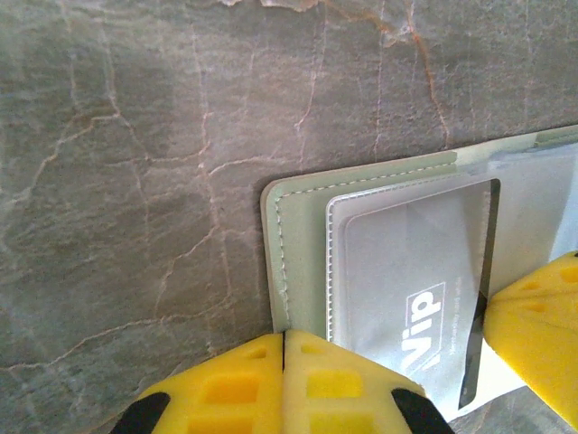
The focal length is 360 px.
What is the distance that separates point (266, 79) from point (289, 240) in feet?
0.125

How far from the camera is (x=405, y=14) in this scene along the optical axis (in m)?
0.087

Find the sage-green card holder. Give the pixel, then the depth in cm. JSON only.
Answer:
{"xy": [293, 235], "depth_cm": 9.0}

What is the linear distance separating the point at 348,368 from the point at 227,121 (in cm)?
5.6

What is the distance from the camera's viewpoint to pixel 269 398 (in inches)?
2.40

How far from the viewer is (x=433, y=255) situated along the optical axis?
0.359 ft

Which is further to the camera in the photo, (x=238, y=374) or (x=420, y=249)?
(x=420, y=249)

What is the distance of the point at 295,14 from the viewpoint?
74 millimetres

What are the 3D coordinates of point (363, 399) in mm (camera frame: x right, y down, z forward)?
(14, 31, 61)

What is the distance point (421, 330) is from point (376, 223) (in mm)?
42

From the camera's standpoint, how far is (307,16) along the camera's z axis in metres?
0.076

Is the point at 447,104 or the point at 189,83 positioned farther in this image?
the point at 447,104

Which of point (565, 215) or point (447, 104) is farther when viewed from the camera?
point (565, 215)

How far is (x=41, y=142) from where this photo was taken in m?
0.060

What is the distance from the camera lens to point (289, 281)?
9.2 cm

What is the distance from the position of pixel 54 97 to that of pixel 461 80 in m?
0.101

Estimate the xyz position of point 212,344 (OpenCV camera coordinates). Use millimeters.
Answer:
(-17, 31, 86)

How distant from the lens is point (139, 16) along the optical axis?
6.2 centimetres
